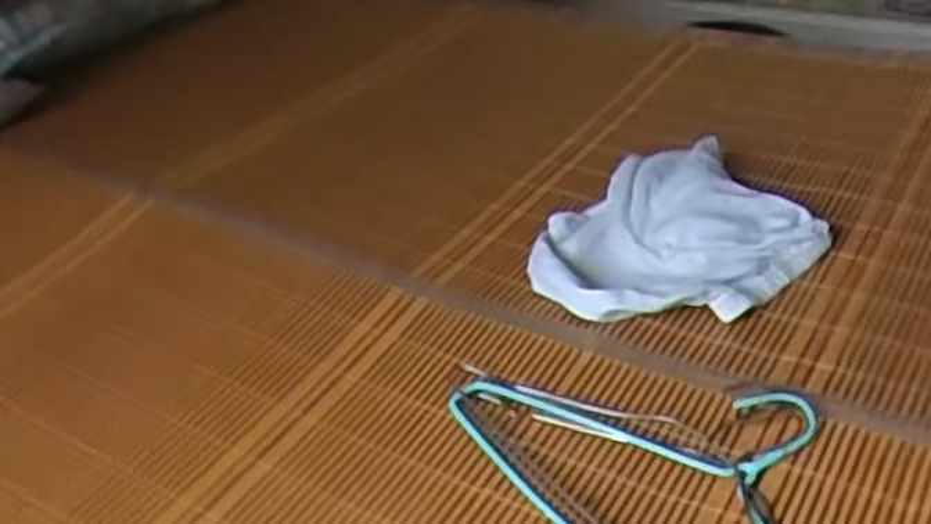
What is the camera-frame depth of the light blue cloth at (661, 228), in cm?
95.3
